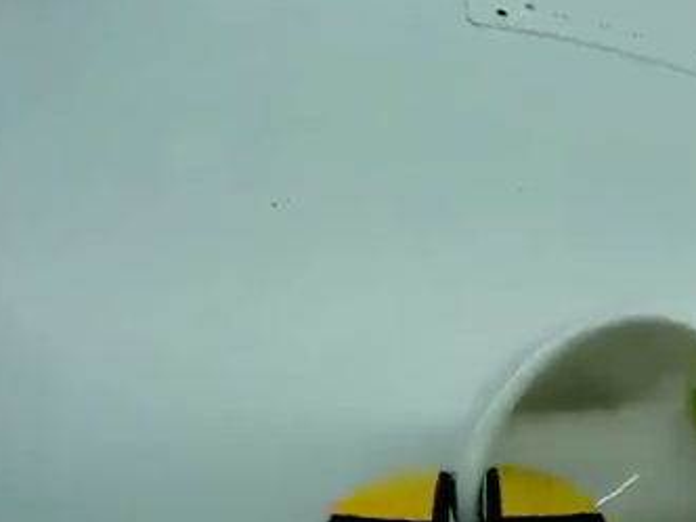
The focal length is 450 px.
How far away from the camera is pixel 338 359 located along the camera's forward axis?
221mm

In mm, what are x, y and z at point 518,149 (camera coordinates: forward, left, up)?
(268, -109, 74)

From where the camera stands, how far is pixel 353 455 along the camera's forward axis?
0.660 ft

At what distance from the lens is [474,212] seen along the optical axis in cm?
25.0

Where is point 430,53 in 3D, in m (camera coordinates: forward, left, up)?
(0.307, -0.056, 0.158)

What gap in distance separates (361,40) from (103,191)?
219 millimetres

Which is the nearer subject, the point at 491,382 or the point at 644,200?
the point at 491,382

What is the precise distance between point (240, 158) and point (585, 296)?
22.7 centimetres

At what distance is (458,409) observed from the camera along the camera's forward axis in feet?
0.679

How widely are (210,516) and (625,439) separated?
0.193 meters

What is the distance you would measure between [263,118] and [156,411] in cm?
19.3

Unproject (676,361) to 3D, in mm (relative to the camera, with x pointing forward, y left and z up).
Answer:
(105, -98, -31)

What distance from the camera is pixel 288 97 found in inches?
11.53

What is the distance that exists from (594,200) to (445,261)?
11.1 cm

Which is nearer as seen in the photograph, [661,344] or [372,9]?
[661,344]

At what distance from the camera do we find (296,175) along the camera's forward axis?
26.6 centimetres

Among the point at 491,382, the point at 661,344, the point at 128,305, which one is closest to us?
the point at 661,344

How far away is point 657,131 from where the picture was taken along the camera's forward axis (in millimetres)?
275

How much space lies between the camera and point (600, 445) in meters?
0.113

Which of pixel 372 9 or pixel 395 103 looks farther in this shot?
pixel 372 9

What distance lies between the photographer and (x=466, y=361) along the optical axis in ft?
0.709

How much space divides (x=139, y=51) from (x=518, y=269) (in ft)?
1.171

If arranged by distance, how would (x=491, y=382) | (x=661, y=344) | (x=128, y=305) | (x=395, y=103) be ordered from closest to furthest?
(x=661, y=344), (x=491, y=382), (x=128, y=305), (x=395, y=103)
